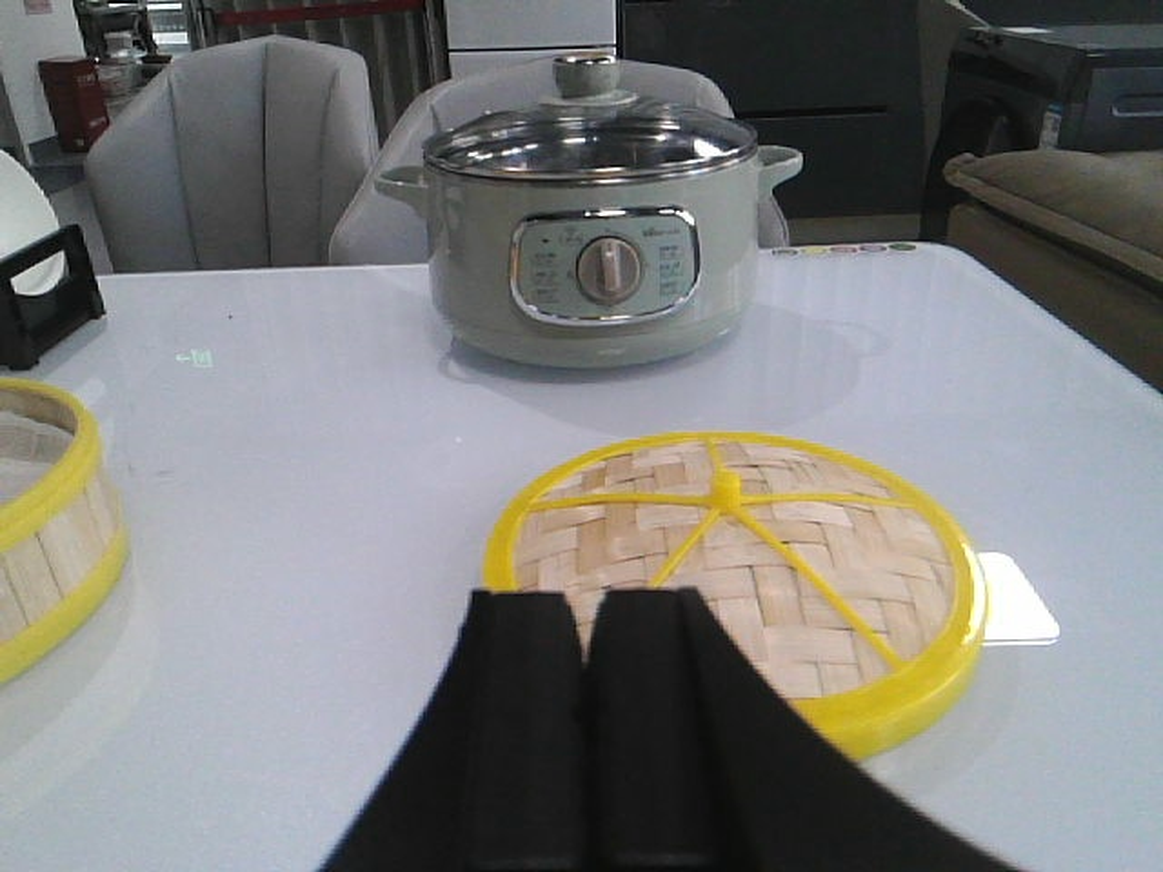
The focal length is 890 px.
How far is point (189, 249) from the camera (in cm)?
151.8
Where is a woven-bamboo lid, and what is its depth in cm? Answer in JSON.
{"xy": [842, 580], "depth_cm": 36.1}
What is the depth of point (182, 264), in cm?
151.7
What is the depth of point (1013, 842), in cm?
29.0
